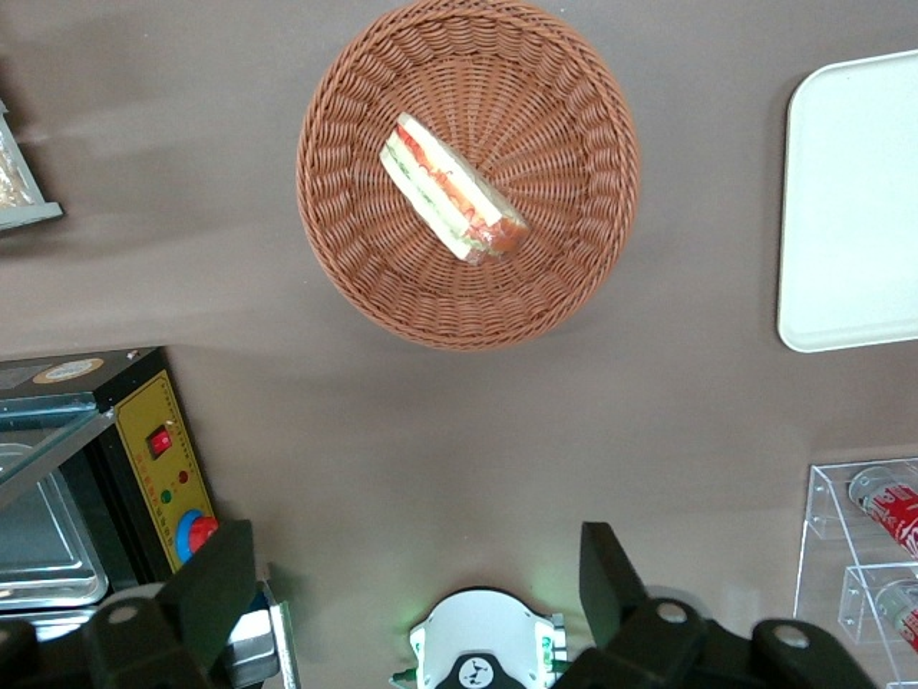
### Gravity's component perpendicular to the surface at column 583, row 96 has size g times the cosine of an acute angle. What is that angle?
Approx. 65 degrees

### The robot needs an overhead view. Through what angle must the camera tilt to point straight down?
Approx. 21 degrees

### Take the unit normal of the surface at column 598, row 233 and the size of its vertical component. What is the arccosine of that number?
Approx. 62 degrees

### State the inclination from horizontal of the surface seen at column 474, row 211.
Approx. 36 degrees

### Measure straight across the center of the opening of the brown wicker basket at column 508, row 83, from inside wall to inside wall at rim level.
Approx. 272 mm

